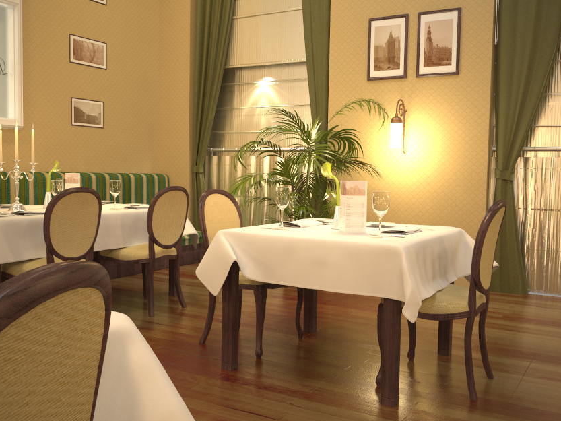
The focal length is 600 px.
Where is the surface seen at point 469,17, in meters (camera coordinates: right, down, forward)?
(1.74, -1.78, 5.48)

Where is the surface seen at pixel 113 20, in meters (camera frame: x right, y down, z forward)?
(-1.88, -2.14, 6.77)

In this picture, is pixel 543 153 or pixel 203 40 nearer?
pixel 543 153

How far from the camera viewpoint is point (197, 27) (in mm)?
7052

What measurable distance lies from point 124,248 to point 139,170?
9.55 feet

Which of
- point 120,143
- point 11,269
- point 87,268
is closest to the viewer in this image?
point 87,268

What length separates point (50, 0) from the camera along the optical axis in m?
6.05

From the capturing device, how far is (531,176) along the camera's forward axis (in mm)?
5435

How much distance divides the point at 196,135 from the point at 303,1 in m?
2.02

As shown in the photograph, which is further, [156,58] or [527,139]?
[156,58]

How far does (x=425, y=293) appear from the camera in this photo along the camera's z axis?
2.76 meters

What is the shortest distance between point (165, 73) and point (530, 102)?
14.0ft

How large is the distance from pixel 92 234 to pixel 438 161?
3.32 m

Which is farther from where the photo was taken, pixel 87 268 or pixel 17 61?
pixel 17 61

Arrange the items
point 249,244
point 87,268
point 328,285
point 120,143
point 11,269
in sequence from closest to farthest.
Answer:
point 87,268 → point 328,285 → point 249,244 → point 11,269 → point 120,143

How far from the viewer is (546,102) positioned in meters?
5.39

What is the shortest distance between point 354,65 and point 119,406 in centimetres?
540

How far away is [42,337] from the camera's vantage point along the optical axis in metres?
0.71

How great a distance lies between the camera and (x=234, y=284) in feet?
10.5

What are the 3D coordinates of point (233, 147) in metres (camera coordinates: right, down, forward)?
(-0.57, -0.75, 7.20)

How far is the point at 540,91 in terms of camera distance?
520cm

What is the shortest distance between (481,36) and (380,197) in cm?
330

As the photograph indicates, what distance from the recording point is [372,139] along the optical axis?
6.03 meters
